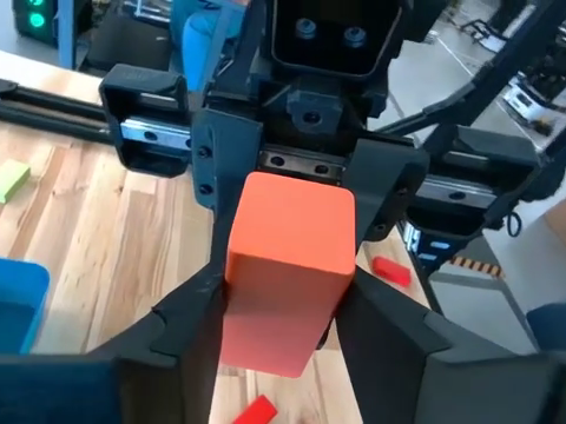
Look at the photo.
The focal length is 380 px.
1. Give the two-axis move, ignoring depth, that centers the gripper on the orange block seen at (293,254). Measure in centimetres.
right 0.1 cm and up 1.7 cm
